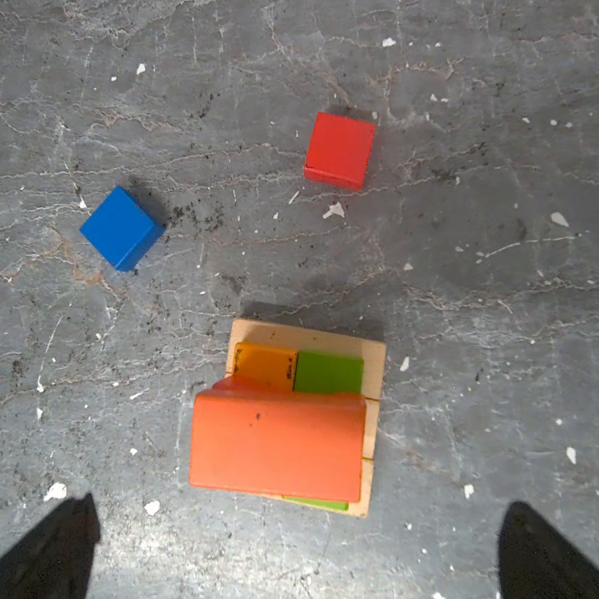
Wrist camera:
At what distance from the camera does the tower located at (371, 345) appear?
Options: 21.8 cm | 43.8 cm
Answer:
21.8 cm
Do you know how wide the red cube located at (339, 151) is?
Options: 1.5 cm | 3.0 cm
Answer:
3.0 cm
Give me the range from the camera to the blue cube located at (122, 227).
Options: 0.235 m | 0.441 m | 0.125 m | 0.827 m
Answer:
0.235 m
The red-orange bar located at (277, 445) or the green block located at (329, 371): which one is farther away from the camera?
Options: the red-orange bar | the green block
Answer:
the green block
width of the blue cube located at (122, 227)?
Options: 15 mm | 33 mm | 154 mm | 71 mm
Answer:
33 mm
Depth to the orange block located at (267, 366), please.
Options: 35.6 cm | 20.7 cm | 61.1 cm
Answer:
20.7 cm
